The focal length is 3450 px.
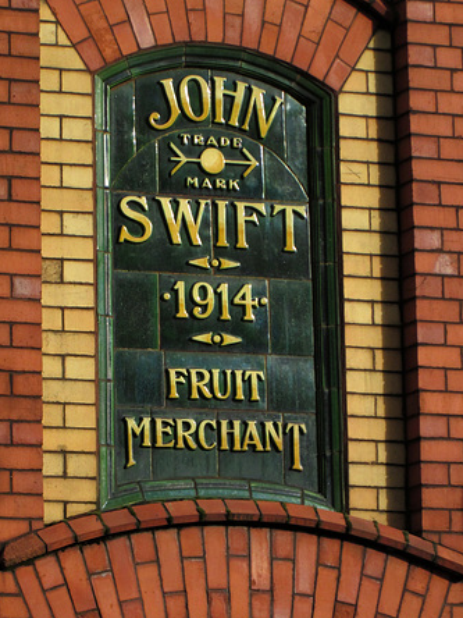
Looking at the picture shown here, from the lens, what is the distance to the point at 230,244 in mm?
17327

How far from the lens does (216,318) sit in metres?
17.1

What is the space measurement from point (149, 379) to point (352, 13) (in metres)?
2.45

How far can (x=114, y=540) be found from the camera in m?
16.0

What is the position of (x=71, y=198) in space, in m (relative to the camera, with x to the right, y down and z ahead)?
(-0.78, -0.54, 16.81)

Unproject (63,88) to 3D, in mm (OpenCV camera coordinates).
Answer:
(-830, -1087, 17011)

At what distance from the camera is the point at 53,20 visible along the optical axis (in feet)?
56.1

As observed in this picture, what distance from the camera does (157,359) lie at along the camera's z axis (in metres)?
16.9

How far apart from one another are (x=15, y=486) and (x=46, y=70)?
2.29 metres

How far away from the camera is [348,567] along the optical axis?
54.4 ft

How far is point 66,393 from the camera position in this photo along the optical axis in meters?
16.4

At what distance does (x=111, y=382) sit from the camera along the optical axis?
16.7 meters

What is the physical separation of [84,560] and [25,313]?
3.98 ft

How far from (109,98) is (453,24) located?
197 centimetres

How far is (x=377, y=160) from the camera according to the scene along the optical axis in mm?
17824

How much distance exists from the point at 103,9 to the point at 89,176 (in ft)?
2.98

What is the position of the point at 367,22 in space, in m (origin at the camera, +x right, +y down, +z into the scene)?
(0.71, -1.50, 18.06)

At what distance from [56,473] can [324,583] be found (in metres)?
1.40
